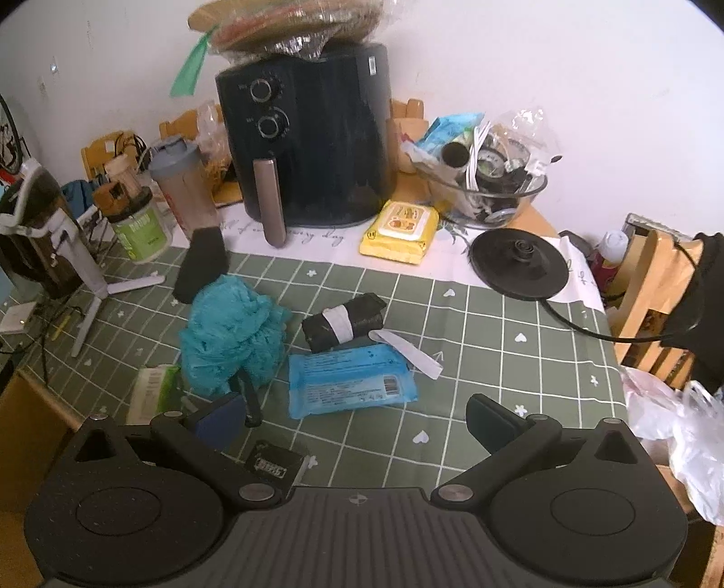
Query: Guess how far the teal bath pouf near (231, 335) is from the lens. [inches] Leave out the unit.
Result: 12
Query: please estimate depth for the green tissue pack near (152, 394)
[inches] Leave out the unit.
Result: 13
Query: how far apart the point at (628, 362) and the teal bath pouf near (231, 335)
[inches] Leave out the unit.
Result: 22
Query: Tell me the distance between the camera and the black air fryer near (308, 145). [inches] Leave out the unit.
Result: 17
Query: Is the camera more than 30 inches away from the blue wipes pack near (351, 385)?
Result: No
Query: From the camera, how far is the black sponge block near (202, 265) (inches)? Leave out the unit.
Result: 17
